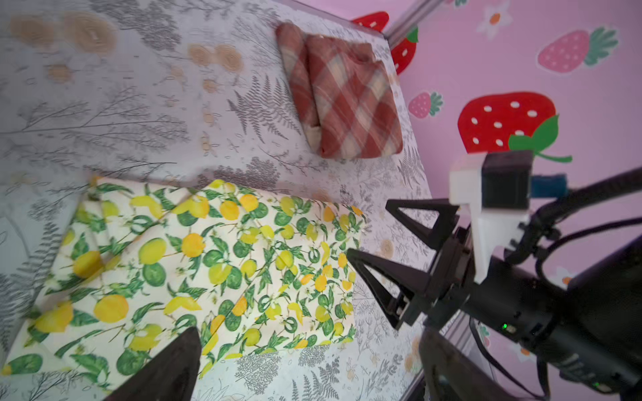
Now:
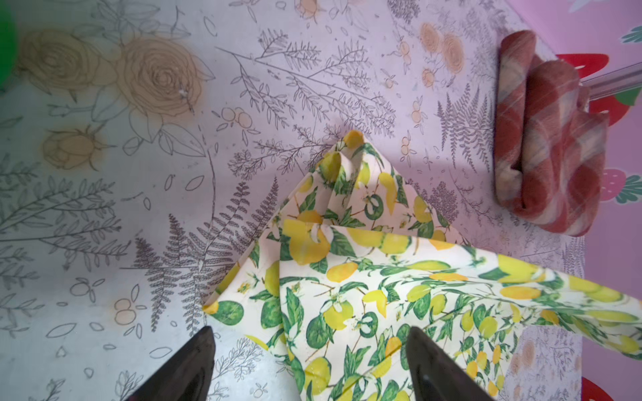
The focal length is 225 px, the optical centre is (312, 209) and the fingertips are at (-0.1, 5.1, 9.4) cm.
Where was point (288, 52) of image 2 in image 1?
[54, 114]
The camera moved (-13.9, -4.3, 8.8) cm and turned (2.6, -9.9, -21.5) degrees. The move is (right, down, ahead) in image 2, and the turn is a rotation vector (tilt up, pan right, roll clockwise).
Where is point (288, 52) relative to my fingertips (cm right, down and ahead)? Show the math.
In image 1: (54, 114)
Lens distortion: small
Corrected for the turn = (54, 114) rotated by (-2.6, 9.9, 21.5) degrees = (173, 71)
Parallax in x = 173 - 288 = -115 px
Pixels from centre = 173 - 312 = -139 px
Depth = (focal length * move right - pixels from centre * move ahead) / parallax = (225 * (-13.9) - (-139) * 8.8) / (-115) = (-3127.5 - (-1223.2)) / (-115) = -1904.3 / (-115) = 16.6 cm
Right of the camera: about -1.7 cm
Down from the camera: about -10.9 cm
From the fingertips = (right, down, depth) - fingertips = (-1.7, -10.9, 16.6) - (-0.1, 5.1, 9.4) = (-1.6, -16.0, 7.2) cm
If I closed now, would that point be between the fingertips? no
